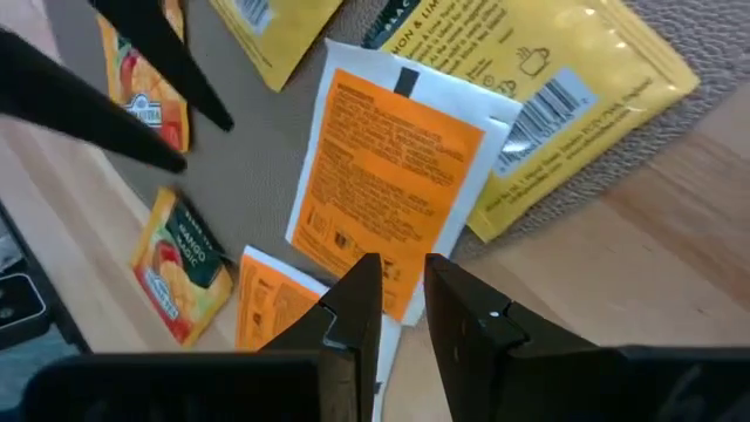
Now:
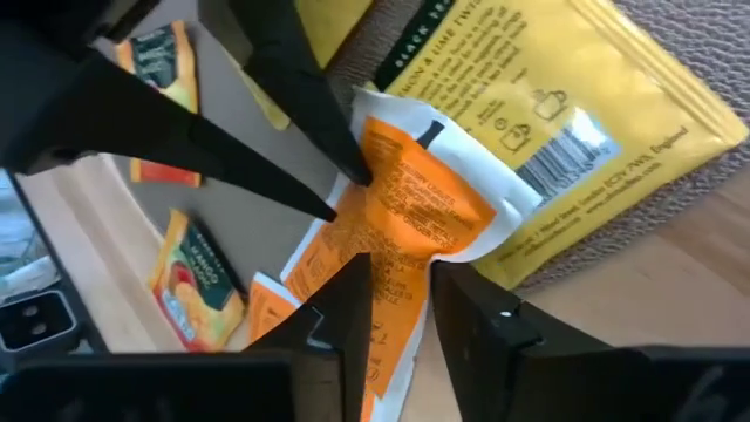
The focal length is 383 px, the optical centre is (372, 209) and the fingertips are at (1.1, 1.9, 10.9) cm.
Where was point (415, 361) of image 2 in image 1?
[403, 331]
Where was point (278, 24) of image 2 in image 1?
out of view
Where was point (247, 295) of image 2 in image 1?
[237, 271]
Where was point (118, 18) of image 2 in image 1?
out of view
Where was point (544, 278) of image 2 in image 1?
[529, 224]
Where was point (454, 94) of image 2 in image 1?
[444, 55]
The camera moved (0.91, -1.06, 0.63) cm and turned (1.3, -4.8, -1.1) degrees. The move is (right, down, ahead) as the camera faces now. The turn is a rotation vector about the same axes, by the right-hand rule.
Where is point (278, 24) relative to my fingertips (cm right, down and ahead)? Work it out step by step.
Same point in image 1: out of view, so can't triangulate
Estimated depth ≈ 9.6 cm
Right of the camera = (x − centre x) × depth / focal length = (278 − 372) × 9.6 / 383 = -2.4 cm
Down from the camera = (y − centre y) × depth / focal length = (24 − 209) × 9.6 / 383 = -4.6 cm
Offset = (right, down, depth) − fingertips = (-2.4, -4.6, 9.6) − (1.1, 1.9, 10.9) = (-3.5, -6.5, -1.3) cm
Between the fingers? no
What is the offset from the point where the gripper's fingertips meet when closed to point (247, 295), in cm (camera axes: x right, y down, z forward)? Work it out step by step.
Same point in image 1: (237, 271)
Lens distortion: small
Corrected for the turn = (237, 271) rotated by (-1.3, 4.8, 1.1) degrees = (270, 276)
Disparity in x = 270 − 247 = 23 px
Pixels from centre = 270 − 372 = -102 px
Depth = (focal length × move right − pixels from centre × move ahead) / disparity = (383 × 0.91 − (-102) × 0.63) / 23 = (348.53 − (-64.26)) / 23 = 412.79 / 23 = 17.9 cm
Right of the camera = (x − centre x) × depth / focal length = (247 − 372) × 17.9 / 383 = -5.8 cm
Down from the camera = (y − centre y) × depth / focal length = (295 − 209) × 17.9 / 383 = 4.0 cm
Offset = (right, down, depth) − fingertips = (-5.8, 4.0, 17.9) − (1.1, 1.9, 10.9) = (-6.9, 2.1, 7.0) cm
Between the fingers? no
